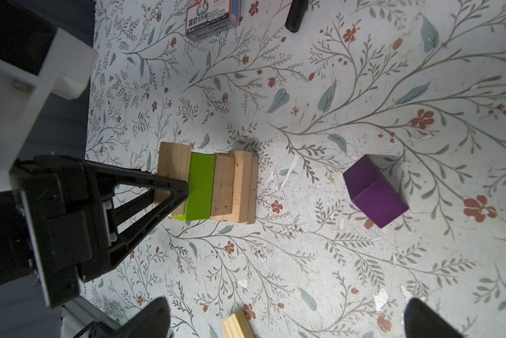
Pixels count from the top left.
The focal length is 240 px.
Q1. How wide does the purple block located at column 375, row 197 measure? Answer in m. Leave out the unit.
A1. 0.030

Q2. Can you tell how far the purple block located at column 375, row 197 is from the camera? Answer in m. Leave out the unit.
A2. 0.191

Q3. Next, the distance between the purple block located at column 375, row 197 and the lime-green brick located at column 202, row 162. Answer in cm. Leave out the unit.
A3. 15.9

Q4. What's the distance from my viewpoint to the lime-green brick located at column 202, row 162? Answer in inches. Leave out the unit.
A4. 8.9

